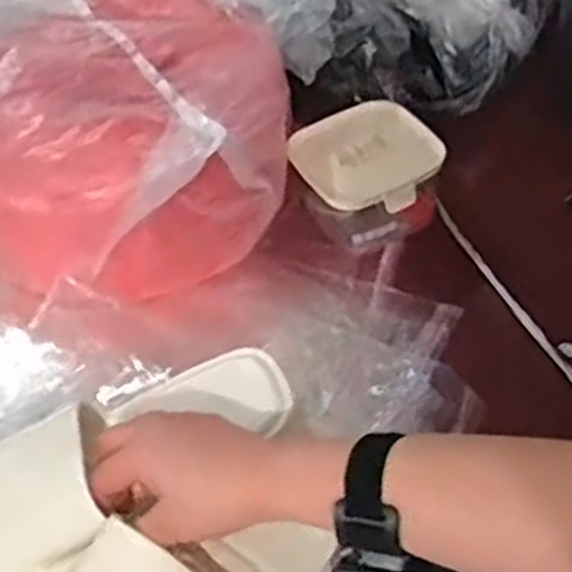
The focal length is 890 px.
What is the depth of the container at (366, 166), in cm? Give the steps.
Edges: (305, 204), (445, 146)
True size ≈ 12.6 cm
Size in pixels = √((445 − 305)² + (204 − 146)²) = 152 px
Distance from the camera = focal length × true size ÷ size in pixels = 890 × 12.6 ÷ 152 = 73.8 cm
